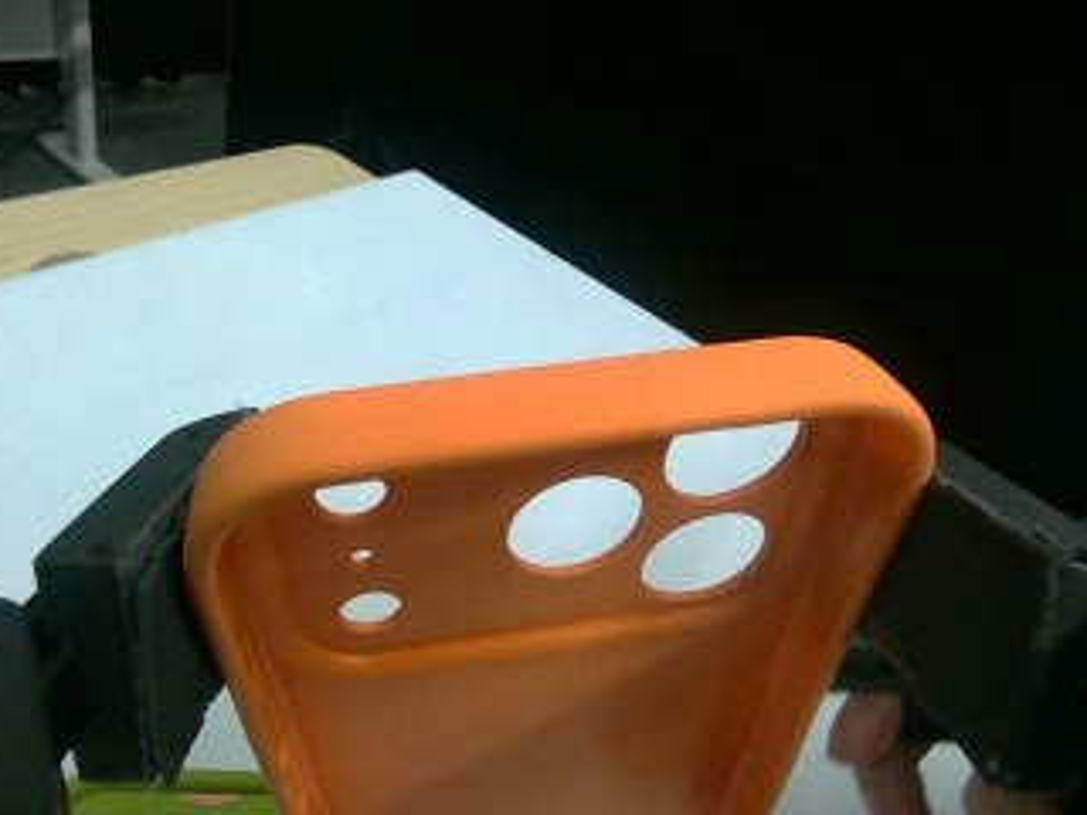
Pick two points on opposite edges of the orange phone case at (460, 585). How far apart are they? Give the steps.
True span ~ 7.3 cm
Endpoints: (195, 596), (881, 569)
Span in pixels = sqrt((881 - 195)**2 + (596 - 569)**2) = 687 px
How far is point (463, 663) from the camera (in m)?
0.092
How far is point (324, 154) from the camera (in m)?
0.565
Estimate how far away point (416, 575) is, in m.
0.082
